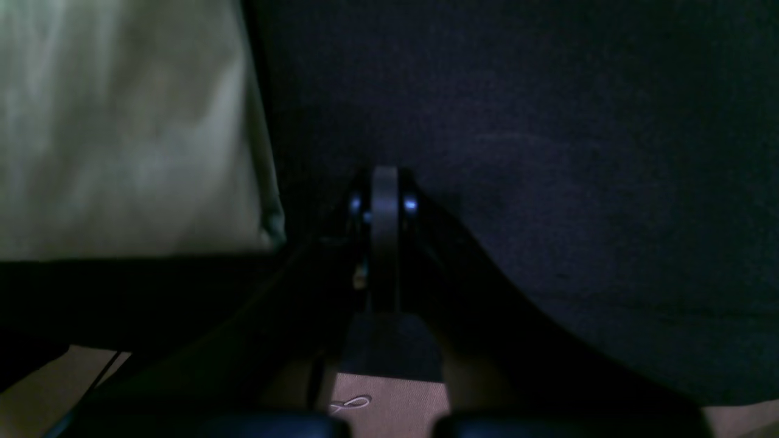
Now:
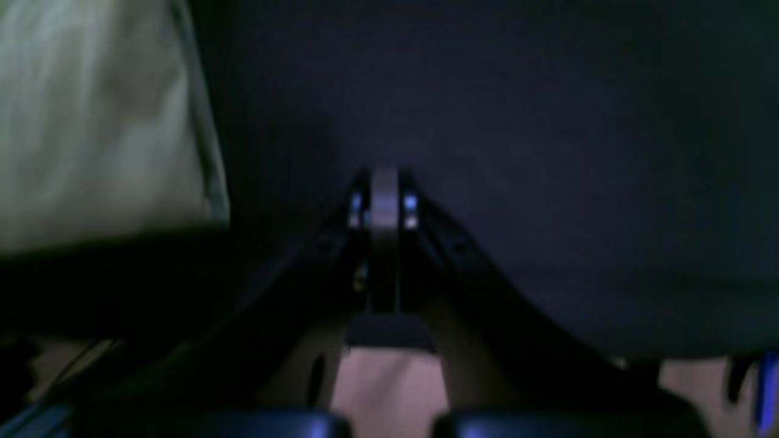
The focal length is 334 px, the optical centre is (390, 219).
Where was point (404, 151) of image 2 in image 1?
[501, 160]
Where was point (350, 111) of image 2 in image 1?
[431, 106]
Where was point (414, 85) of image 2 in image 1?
[523, 69]
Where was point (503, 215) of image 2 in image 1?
[629, 244]
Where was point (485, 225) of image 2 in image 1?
[602, 256]
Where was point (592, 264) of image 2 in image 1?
[741, 308]
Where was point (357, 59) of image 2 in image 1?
[444, 32]
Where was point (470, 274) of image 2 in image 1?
on the gripper
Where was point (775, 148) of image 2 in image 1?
out of view
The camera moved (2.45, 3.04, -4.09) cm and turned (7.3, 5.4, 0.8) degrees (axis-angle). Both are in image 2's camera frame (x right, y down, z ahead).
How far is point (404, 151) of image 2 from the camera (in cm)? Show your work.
In image 1: (501, 160)
Lens distortion: small
Corrected for the turn = (501, 160) rotated by (-7.3, -5.4, -0.8) degrees = (465, 203)
Shift in x = 465 - 404 = 61 px
Pixels from centre = 465 - 390 = 75 px
Depth = (focal length × move right - pixels from centre × move ahead) / shift = (334 × 2.45 - 75 × (-4.09)) / 61 = (818.3 - (-306.75)) / 61 = 1125.05 / 61 = 18.4 cm
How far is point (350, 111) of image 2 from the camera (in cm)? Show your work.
In image 1: (431, 106)
Lens distortion: small
Corrected for the turn = (431, 106) rotated by (-7.3, -5.4, -0.8) degrees = (397, 152)
Shift in x = 397 - 350 = 47 px
Pixels from centre = 397 - 390 = 7 px
Depth = (focal length × move right - pixels from centre × move ahead) / shift = (334 × 2.45 - 7 × (-4.09)) / 47 = (818.3 - (-28.63)) / 47 = 846.93 / 47 = 18.0 cm
